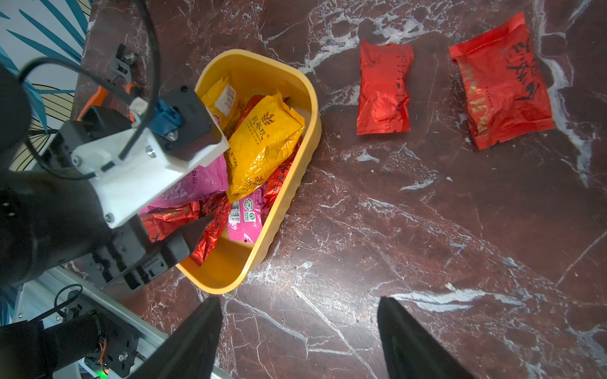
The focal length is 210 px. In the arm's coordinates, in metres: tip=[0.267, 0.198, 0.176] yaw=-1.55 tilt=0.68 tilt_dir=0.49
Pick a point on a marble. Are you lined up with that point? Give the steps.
Marble: pixel (466, 232)
Where the gripper would land, going straight down: (346, 251)
Error right in the picture ≈ 0.119 m
Error up in the picture ≈ 0.025 m
Picture right, in the arm's axes = (cos(yaw), sin(yaw)) = (cos(-1.55), sin(-1.55)) = (0.021, -1.000)
Picture up, in the arm's axes = (-sin(yaw), cos(yaw)) = (1.000, 0.021)
Move = error right × picture right + error up × picture up = 0.119 × (0.021, -1.000) + 0.025 × (1.000, 0.021) = (0.027, -0.118) m
Target = tip + move = (0.267, 0.198) + (0.027, -0.118) = (0.294, 0.080) m
Distance to move = √(0.027² + (-0.118)²) = 0.121 m
Lined up (within 0.02 m)? 0.121 ≥ 0.02, so no
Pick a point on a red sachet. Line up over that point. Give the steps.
Red sachet: pixel (216, 207)
Where the gripper would land, going straight down: (346, 251)
Error right in the picture ≈ -0.140 m
Error up in the picture ≈ 0.046 m
Picture right, in the arm's axes = (cos(yaw), sin(yaw)) = (cos(-1.55), sin(-1.55)) = (0.021, -1.000)
Picture up, in the arm's axes = (-sin(yaw), cos(yaw)) = (1.000, 0.021)
Move = error right × picture right + error up × picture up = -0.140 × (0.021, -1.000) + 0.046 × (1.000, 0.021) = (0.043, 0.141) m
Target = tip + move = (0.267, 0.198) + (0.043, 0.141) = (0.310, 0.339) m
Distance to move = √(0.043² + 0.141²) = 0.147 m
Already lined up (within 0.02 m)? 0.147 ≥ 0.02, so no
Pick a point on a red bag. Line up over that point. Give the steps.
Red bag: pixel (506, 95)
Where the gripper would land, going straight down: (346, 251)
Error right in the picture ≈ 0.143 m
Error up in the picture ≈ 0.134 m
Picture right, in the arm's axes = (cos(yaw), sin(yaw)) = (cos(-1.55), sin(-1.55)) = (0.021, -1.000)
Picture up, in the arm's axes = (-sin(yaw), cos(yaw)) = (1.000, 0.021)
Move = error right × picture right + error up × picture up = 0.143 × (0.021, -1.000) + 0.134 × (1.000, 0.021) = (0.137, -0.140) m
Target = tip + move = (0.267, 0.198) + (0.137, -0.140) = (0.404, 0.058) m
Distance to move = √(0.137² + (-0.140)²) = 0.196 m
Already lined up (within 0.02 m)? 0.196 ≥ 0.02, so no
